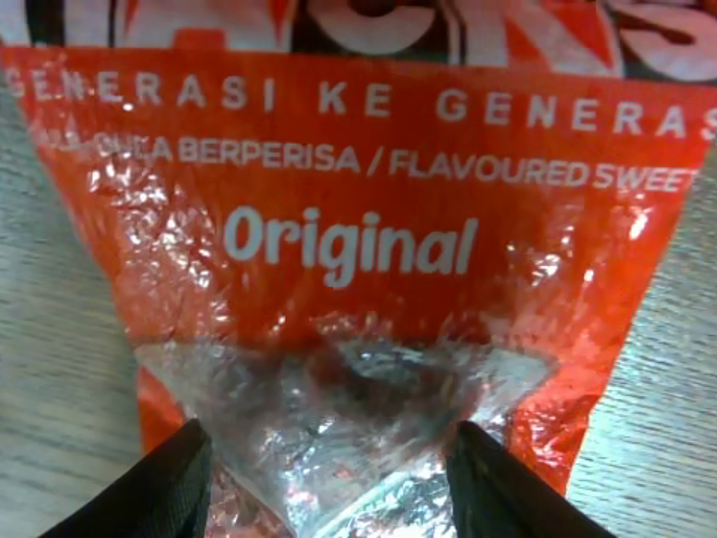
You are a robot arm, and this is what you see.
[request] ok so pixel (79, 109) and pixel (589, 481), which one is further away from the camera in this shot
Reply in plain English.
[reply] Measured from the camera, the farther of pixel (79, 109) and pixel (589, 481) is pixel (589, 481).
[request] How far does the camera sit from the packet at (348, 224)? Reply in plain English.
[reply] Seen from the camera, the packet at (348, 224) lies at a depth of 0.079 metres.
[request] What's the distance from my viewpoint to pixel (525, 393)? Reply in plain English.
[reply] The distance from the camera to pixel (525, 393) is 0.097 metres.
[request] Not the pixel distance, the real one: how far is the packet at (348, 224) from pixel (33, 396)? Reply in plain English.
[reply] The estimated distance from pixel (33, 396) to the packet at (348, 224) is 0.105 metres.
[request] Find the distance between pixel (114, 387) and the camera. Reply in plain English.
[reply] The distance from the camera to pixel (114, 387) comes out to 0.121 metres.
